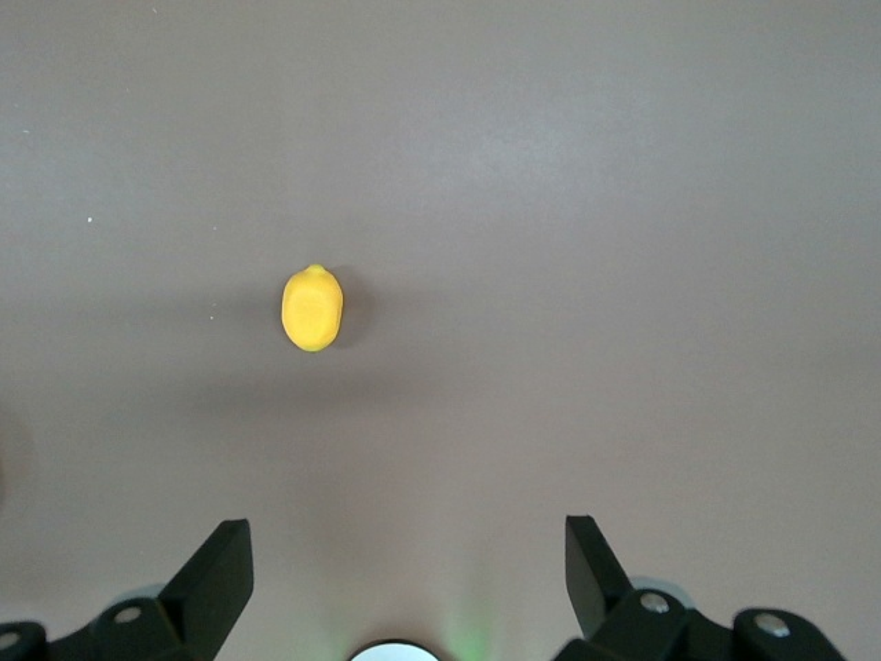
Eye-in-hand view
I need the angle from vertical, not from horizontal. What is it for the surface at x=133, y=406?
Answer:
90 degrees.
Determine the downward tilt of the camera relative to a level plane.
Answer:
78 degrees.
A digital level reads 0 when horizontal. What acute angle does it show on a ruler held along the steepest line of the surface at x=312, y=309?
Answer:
3 degrees.
